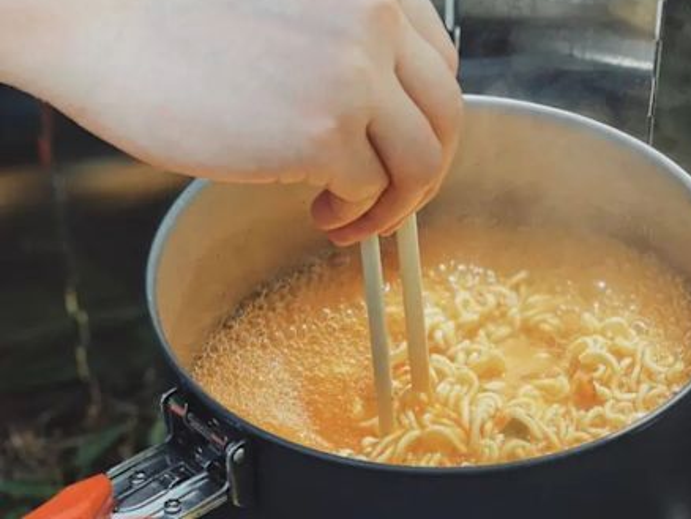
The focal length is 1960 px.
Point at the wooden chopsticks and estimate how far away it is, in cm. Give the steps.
Location: (409, 313)
Endpoints: (388, 433), (409, 216)
Span in the image = √((409 - 388)² + (433 - 216)²) = 218 px
Actual span ≈ 6.3 cm
Depth = focal length × actual span / span in the image = 1960 × 6.3 / 218 = 56.6 cm
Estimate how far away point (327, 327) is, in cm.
63.6
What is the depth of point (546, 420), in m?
0.585
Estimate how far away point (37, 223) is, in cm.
78.6
